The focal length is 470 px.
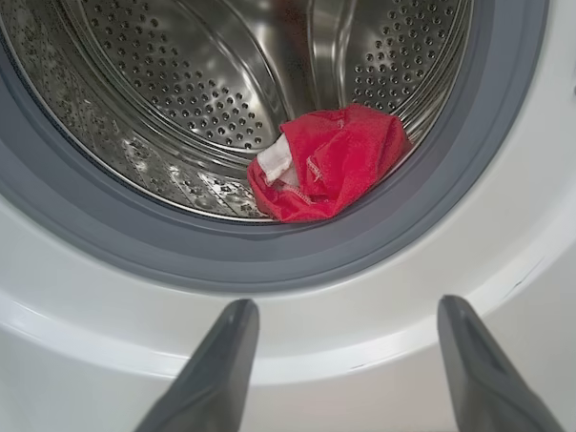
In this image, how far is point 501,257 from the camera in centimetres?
30.2

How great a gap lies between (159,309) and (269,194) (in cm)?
11.7

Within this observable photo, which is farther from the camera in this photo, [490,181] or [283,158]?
[283,158]

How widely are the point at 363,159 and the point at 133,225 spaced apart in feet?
0.546

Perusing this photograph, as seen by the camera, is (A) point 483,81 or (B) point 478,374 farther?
(A) point 483,81

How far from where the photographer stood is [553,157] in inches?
10.41

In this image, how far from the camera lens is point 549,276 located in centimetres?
29.3

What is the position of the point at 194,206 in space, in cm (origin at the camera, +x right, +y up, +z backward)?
(-7.0, 0.6, -36.6)

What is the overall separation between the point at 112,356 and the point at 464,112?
0.297 metres

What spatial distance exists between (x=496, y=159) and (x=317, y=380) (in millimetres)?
212

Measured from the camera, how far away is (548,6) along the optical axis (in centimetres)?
22.3

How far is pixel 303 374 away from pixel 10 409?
0.775ft

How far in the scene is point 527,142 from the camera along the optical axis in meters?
0.262

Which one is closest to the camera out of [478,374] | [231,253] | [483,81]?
[478,374]

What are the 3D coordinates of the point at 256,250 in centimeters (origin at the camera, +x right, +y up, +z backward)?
(-2.2, -2.5, -33.0)

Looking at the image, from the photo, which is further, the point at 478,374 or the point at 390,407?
the point at 390,407

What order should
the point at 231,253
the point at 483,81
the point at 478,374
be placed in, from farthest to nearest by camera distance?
the point at 231,253 > the point at 483,81 > the point at 478,374

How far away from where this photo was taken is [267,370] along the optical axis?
1.184 ft

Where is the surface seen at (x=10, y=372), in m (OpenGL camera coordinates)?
(-0.203, -0.116, -0.357)

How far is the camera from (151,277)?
12.93 inches

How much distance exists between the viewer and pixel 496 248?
0.301m

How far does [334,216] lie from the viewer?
0.340 m

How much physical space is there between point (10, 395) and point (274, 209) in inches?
9.81
